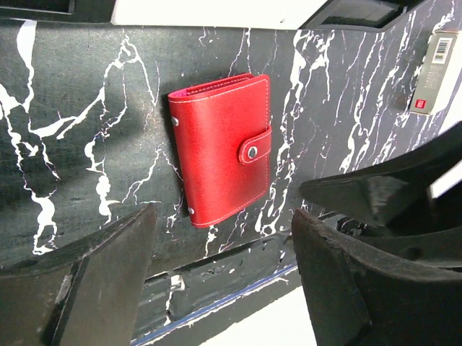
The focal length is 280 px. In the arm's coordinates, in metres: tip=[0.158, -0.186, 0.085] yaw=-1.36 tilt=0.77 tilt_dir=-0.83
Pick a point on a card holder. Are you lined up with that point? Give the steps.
Card holder: at (220, 117)
Going straight down, the gripper lands at: (158, 164)
Gap right in the image ≈ 0.037 m
Gap up in the image ≈ 0.032 m
Image right, in the arm's axes = (cos(yaw), sin(yaw)) = (cos(-1.36), sin(-1.36)) = (0.209, -0.978)
Image up, in the arm's axes = (-sin(yaw), cos(yaw)) = (0.978, 0.209)
Move = gap right × image right + gap up × image up = 0.037 × (0.209, -0.978) + 0.032 × (0.978, 0.209) = (0.039, -0.029) m
New position = tip + move = (0.158, -0.186) + (0.039, -0.029) = (0.197, -0.215) m
Distance to move = √(0.039² + (-0.029)²) = 0.049 m
Lined up (within 0.02 m)? 0.049 ≥ 0.02, so no
